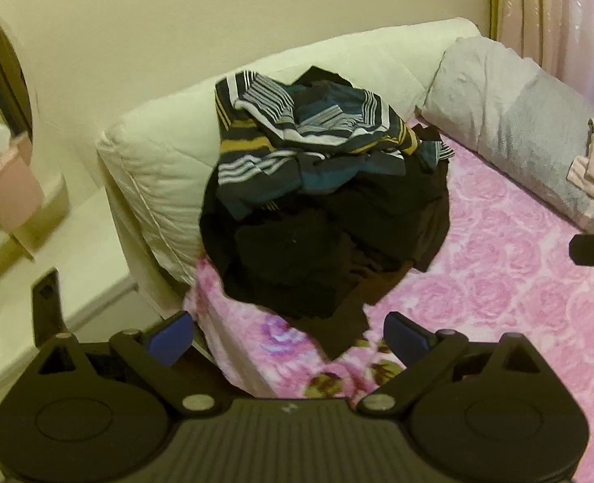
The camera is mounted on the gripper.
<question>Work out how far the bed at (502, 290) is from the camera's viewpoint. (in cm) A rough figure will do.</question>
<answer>Roughly 46 cm from the viewpoint.</answer>
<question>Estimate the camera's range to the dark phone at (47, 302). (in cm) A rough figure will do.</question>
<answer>48 cm, roughly.</answer>
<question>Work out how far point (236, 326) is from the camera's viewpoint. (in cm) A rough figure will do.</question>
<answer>I'd say 51 cm.</answer>
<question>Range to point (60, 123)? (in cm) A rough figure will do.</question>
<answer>Depth: 48 cm.</answer>
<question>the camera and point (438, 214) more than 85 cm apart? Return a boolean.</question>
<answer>false</answer>
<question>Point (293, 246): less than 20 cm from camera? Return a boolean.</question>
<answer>false</answer>
